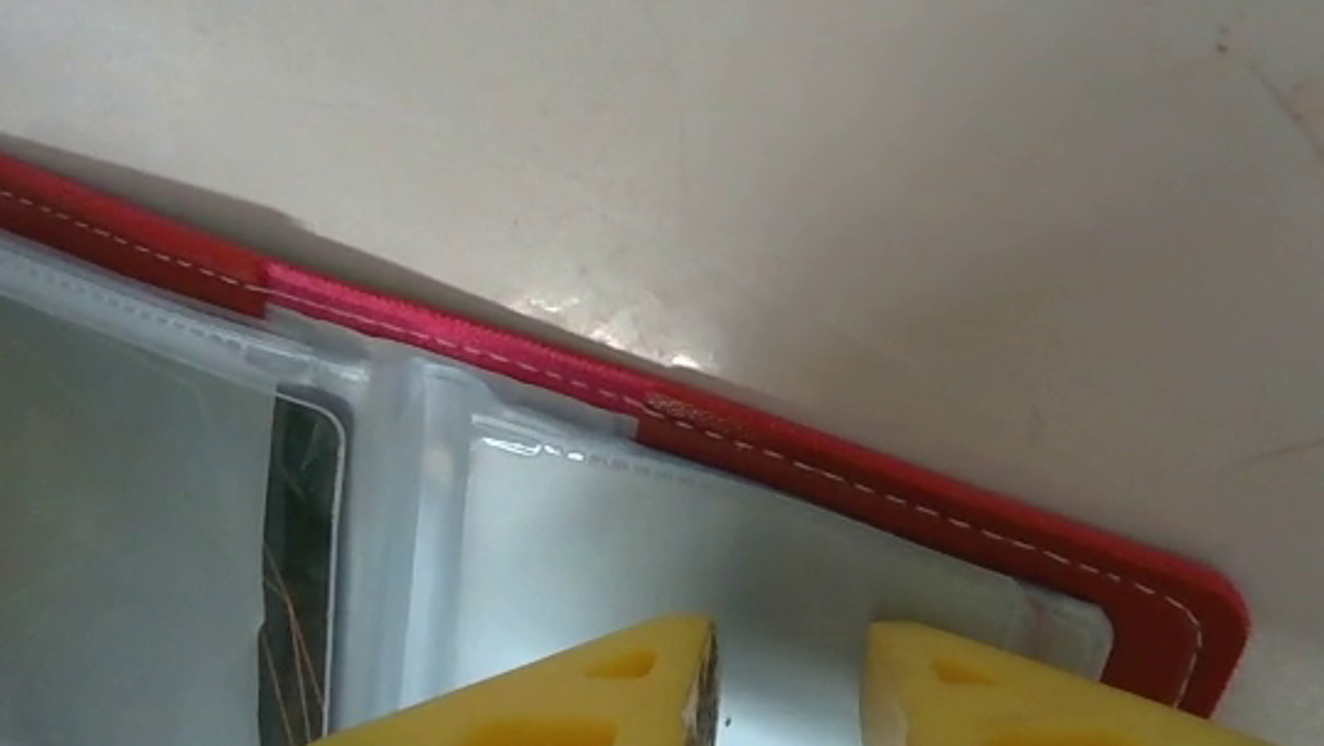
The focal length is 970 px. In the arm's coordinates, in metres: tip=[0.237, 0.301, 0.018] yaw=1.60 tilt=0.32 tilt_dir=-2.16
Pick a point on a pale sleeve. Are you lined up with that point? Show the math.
Pale sleeve: at (788, 574)
Spot straight below the gripper: (806, 638)
Gap right in the image ≈ -0.002 m
Gap up in the image ≈ 0.007 m
Image right, in the arm's axes = (cos(yaw), sin(yaw)) = (cos(1.60), sin(1.60)) = (-0.029, 1.000)
Image up, in the arm's axes = (-sin(yaw), cos(yaw)) = (-1.000, -0.029)
Move = gap right × image right + gap up × image up = -0.002 × (-0.029, 1.000) + 0.007 × (-1.000, -0.029) = (-0.007, -0.002) m
Target = tip + move = (0.237, 0.301) + (-0.007, -0.002) = (0.230, 0.299) m
Length of the move = √((-0.007)² + (-0.002)²) = 0.007 m
Lined up (within 0.02 m)? 0.007 < 0.02, so yes
